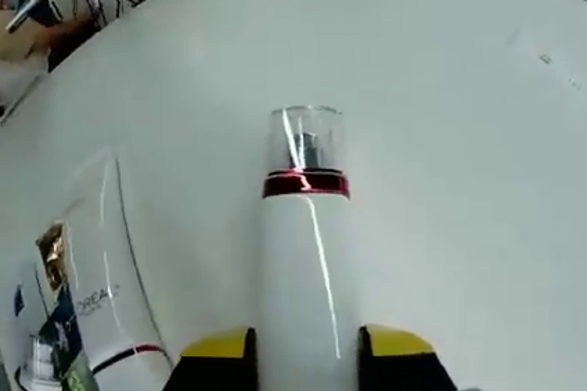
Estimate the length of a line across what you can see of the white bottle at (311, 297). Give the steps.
Physical size ≈ 3.6 cm
Edges: (258, 297), (356, 297)
Size in pixels = 356 − 258 = 98 px
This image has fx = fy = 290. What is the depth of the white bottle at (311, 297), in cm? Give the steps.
Depth = focal length × physical size / size in pixels = 290 × 3.6 / 98 = 10.7 cm
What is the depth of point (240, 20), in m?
0.245
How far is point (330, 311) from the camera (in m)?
0.094
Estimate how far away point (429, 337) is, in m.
0.119
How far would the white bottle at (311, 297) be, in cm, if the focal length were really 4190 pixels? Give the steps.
Depth = focal length × physical size / size in pixels = 4190 × 3.6 / 98 = 153.9 cm
